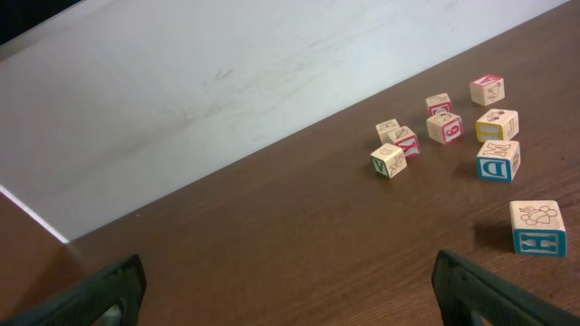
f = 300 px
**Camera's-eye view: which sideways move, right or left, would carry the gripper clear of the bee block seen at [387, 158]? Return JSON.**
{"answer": "left"}

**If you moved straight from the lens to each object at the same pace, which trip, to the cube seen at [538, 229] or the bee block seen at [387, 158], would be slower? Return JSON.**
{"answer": "the bee block"}

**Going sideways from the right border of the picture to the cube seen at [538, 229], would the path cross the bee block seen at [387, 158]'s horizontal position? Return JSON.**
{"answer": "no"}

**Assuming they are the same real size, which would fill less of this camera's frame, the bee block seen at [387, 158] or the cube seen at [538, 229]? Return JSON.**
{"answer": "the bee block"}

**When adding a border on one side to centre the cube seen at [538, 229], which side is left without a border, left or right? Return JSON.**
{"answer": "left"}

